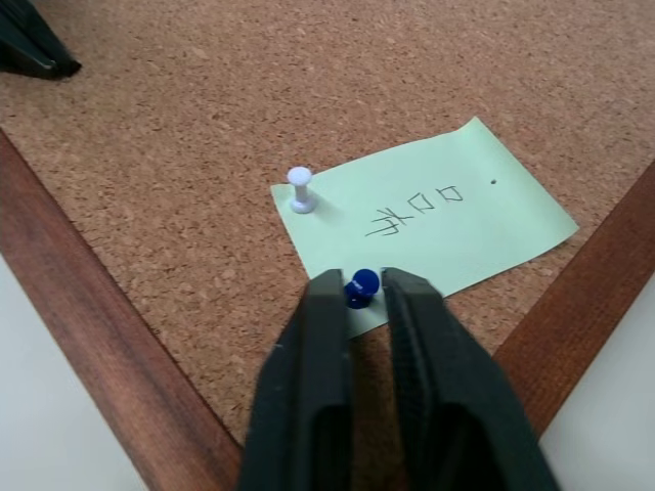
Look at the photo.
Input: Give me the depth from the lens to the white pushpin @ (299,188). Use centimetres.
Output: about 10.9 centimetres
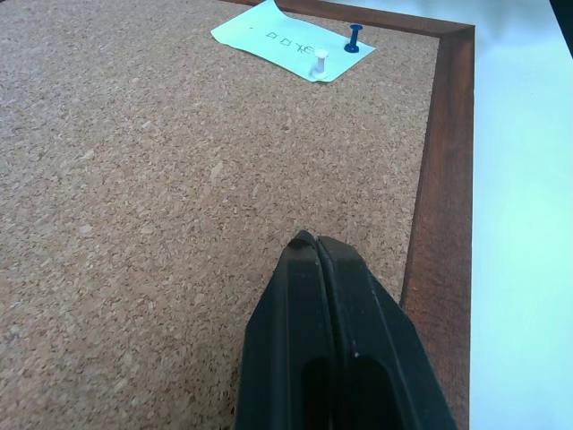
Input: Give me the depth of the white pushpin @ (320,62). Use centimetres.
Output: about 16.4 centimetres
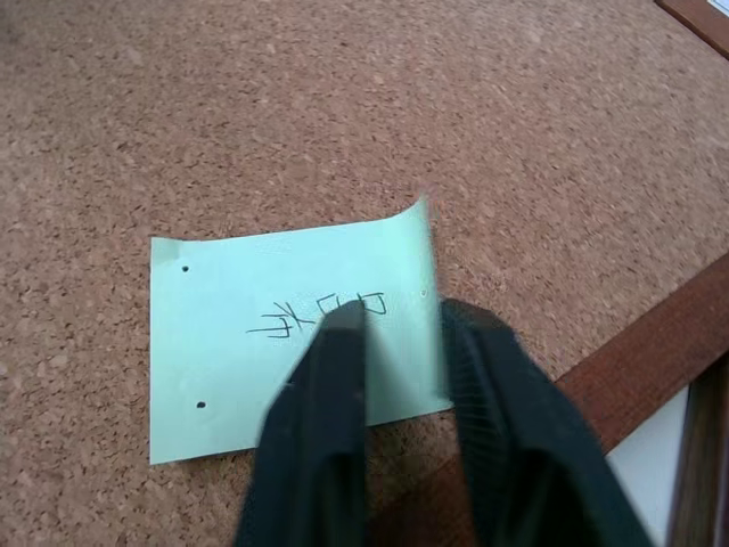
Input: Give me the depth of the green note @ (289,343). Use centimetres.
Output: about 10.0 centimetres
